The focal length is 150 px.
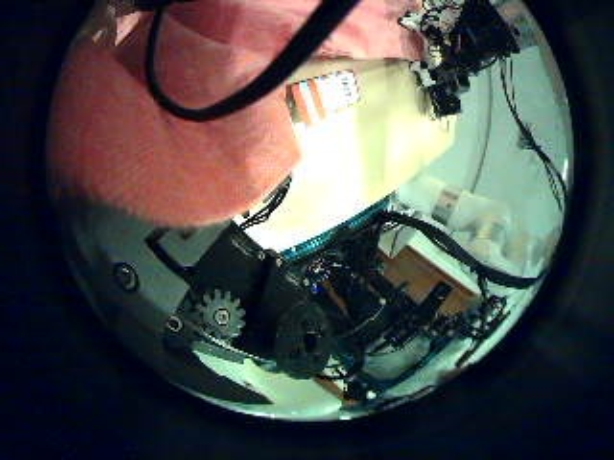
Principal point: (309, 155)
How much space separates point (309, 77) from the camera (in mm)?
137

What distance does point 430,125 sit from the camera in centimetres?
28.7

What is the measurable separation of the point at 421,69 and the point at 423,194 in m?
0.27

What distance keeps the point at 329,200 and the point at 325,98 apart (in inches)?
5.22

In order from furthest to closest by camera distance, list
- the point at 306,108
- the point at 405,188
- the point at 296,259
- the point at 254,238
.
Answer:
1. the point at 405,188
2. the point at 296,259
3. the point at 254,238
4. the point at 306,108

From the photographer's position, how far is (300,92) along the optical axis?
0.410 feet

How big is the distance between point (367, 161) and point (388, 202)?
8.86 inches

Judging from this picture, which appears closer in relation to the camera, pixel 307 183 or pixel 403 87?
pixel 307 183

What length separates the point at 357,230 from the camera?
0.34 m

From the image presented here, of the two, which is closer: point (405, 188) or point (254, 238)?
point (254, 238)

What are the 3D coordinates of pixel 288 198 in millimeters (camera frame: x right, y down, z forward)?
(-24, 51, 166)

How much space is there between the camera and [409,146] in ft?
0.84

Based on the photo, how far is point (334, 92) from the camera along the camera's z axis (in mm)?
139

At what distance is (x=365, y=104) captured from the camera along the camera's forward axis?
0.582 ft

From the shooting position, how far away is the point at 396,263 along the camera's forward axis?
3.475 feet

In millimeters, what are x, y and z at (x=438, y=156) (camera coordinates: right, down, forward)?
(419, 3, 371)

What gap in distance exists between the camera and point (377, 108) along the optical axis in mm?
188

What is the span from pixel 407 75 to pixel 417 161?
19.8 cm

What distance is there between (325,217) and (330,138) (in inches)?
4.57

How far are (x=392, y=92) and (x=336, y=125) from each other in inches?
4.64

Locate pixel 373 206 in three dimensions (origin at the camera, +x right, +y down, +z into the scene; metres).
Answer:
(0.158, 0.125, 0.330)

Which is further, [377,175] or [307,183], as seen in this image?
[377,175]

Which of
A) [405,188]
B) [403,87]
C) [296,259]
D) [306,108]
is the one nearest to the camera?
[306,108]
